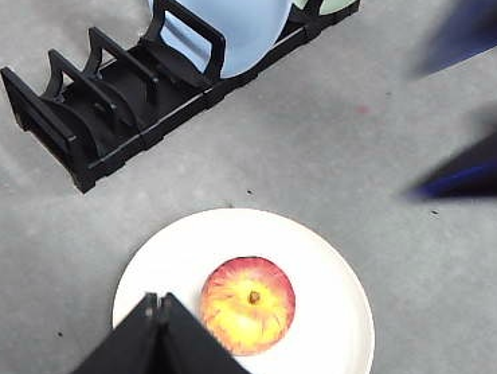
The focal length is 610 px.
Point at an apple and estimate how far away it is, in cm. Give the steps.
Location: (246, 296)
Endpoints: (215, 270), (282, 337)
Apparent size = √((282 - 215)² + (337 - 270)²) = 95 px
Real size ≈ 7.2 cm
Depth = focal length × real size / apparent size = 610 × 7.2 / 95 = 46.2 cm
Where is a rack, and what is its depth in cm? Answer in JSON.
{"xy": [151, 106], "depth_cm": 62.1}
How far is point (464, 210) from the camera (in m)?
0.556
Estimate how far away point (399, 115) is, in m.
0.627
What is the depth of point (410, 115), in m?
0.627
